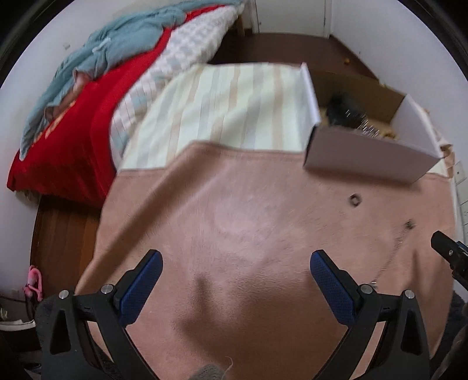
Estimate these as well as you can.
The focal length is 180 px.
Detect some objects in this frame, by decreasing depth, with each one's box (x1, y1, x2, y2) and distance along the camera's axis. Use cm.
bed: [76, 63, 455, 380], 20.1 cm
black plastic object: [326, 93, 367, 129], 17.7 cm
dark metal ring: [349, 193, 362, 207], 16.9 cm

